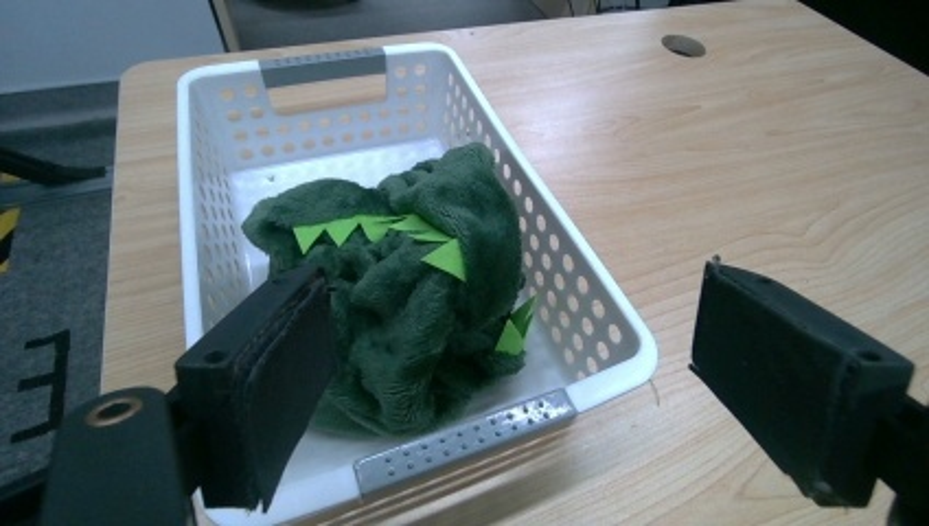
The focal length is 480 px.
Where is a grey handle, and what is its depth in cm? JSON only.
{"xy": [329, 66], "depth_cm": 30.4}
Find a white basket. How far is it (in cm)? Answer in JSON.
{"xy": [257, 147], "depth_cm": 32.5}
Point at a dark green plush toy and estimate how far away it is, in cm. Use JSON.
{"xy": [421, 312], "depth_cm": 17.5}
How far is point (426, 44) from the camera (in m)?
0.323
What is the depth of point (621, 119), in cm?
42.0
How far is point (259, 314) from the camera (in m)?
0.076
